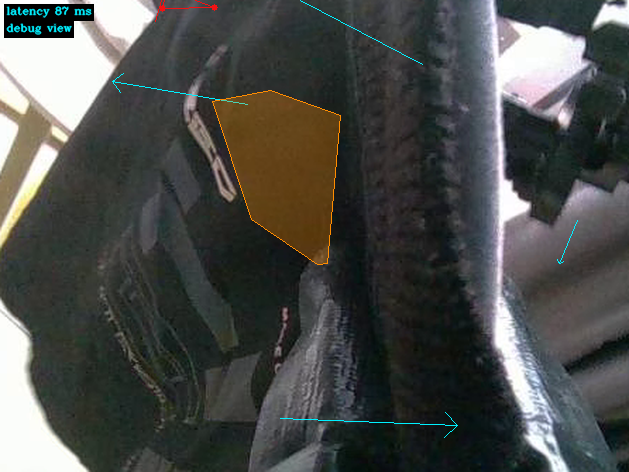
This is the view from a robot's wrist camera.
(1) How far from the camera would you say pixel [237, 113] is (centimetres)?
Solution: 13.5
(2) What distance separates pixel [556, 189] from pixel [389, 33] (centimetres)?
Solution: 10.6
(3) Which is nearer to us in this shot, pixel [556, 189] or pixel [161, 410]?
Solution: pixel [556, 189]
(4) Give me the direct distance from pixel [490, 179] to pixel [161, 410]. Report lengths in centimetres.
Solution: 19.4
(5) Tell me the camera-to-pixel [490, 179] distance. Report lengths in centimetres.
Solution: 5.9
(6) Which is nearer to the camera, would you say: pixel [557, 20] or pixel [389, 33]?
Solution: pixel [389, 33]
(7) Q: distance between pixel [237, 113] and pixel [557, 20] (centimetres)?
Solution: 11.5
